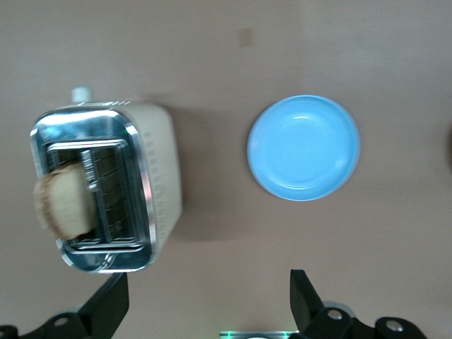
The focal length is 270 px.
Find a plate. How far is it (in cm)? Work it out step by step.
Pixel: (304, 141)
Opposite edges: (248, 143), (359, 152)
Apparent size = sqrt((359 - 248)^2 + (152 - 143)^2) = 111 px
Real size ≈ 20.4 cm
Distance from the camera = focal length * real size / apparent size = 270 * 20.4 / 111 = 49.6 cm
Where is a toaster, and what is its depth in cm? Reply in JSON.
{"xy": [123, 141], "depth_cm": 35.6}
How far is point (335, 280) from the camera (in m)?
0.595
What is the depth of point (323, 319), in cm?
10.2
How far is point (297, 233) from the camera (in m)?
0.572
